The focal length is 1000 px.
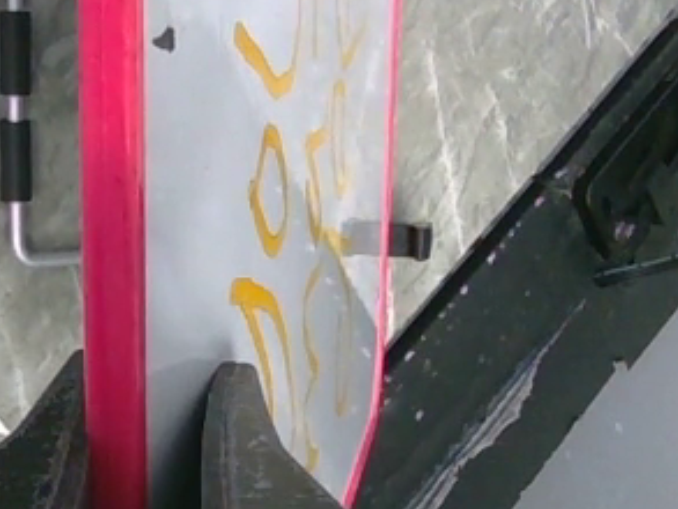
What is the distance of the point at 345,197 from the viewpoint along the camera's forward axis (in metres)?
0.269

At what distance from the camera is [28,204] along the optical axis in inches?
12.73

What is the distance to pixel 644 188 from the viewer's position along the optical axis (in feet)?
1.699

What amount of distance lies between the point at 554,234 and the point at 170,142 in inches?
15.70

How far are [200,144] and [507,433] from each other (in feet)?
1.295

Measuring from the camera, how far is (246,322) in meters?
0.156

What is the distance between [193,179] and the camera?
0.122m

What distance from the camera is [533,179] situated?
19.06 inches

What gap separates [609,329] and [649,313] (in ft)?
0.105

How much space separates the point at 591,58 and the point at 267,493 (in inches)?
17.12

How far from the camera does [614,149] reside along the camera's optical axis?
498 millimetres

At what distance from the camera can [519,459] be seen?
502mm

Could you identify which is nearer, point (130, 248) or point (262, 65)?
point (130, 248)

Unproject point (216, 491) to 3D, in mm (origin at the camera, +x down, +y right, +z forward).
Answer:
(22, -12, 93)

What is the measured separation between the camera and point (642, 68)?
51.4cm

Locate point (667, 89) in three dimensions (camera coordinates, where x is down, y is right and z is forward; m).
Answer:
(-0.081, 0.158, 0.514)

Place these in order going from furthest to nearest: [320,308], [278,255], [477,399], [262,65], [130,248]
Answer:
[477,399]
[320,308]
[278,255]
[262,65]
[130,248]

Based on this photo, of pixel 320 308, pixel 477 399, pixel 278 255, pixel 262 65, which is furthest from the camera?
pixel 477 399

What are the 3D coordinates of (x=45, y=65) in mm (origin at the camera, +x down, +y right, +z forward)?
(-62, -97, 319)

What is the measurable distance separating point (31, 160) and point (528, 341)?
26.8 centimetres

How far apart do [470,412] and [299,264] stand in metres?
0.289

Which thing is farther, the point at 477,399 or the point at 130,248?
the point at 477,399
